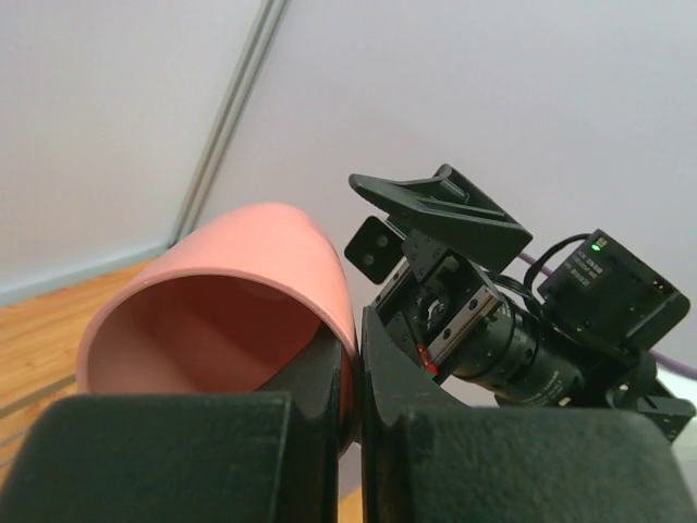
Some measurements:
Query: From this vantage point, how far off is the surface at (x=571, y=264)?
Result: The camera is 24.9cm from the surface at (x=571, y=264).
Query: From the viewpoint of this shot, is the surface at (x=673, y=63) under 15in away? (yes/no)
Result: no
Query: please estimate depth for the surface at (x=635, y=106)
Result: It's about 55.2cm away.
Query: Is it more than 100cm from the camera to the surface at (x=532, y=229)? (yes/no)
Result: no
